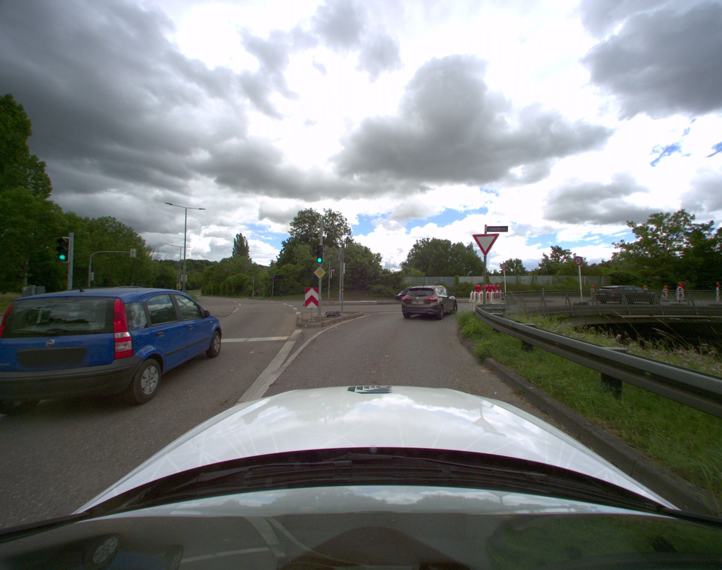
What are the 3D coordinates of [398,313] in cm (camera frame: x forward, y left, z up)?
(1457, -173, -159)

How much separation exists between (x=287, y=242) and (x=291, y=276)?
1232 cm

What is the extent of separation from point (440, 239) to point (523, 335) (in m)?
57.3

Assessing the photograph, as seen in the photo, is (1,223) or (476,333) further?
(1,223)

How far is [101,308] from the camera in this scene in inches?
133

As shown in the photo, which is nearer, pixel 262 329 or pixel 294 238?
pixel 262 329

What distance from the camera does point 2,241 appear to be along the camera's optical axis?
2005 centimetres

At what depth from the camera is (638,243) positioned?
3399 centimetres

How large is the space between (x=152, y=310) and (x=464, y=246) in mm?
59330

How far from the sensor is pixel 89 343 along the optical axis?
313 centimetres

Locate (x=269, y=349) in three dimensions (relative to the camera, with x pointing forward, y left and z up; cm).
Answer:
(653, 234, -159)

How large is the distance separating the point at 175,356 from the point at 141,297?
3.45 ft

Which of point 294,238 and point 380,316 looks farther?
point 294,238

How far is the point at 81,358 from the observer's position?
3.09 m

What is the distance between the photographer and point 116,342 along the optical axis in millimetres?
3243

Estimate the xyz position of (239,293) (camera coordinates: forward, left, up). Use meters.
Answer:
(50.36, 23.50, -1.87)

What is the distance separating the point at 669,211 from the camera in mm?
34472

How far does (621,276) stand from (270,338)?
41680 mm

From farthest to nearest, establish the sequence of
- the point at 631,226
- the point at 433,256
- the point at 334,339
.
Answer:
the point at 433,256 > the point at 631,226 > the point at 334,339

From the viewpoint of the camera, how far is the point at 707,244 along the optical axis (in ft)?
103

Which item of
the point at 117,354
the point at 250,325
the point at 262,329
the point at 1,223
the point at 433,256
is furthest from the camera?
the point at 433,256

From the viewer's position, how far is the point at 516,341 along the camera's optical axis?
18.7 feet

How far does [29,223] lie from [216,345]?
91.6 ft
